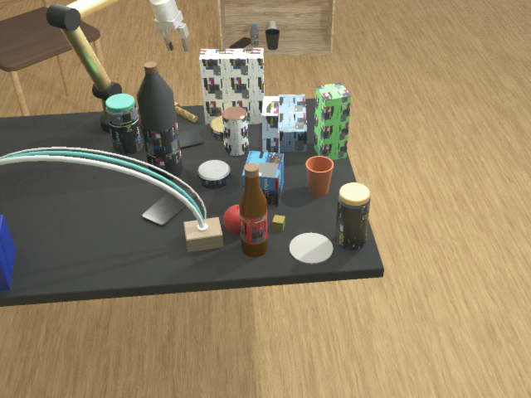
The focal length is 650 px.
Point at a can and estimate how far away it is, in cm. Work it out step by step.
Pixel: (235, 131)
Endpoints: (234, 106), (236, 156)
Span in the image = sqrt((236 - 234)^2 + (156 - 106)^2) = 50 px
Real span: about 13.3 cm
Depth = focal length * real span / span in the image = 650 * 13.3 / 50 = 172.9 cm
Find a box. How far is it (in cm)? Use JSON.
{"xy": [268, 174], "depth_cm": 153.4}
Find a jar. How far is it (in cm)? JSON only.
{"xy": [124, 123], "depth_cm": 169.4}
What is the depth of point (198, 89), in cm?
321.9
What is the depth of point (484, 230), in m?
2.386
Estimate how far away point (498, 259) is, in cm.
227.0
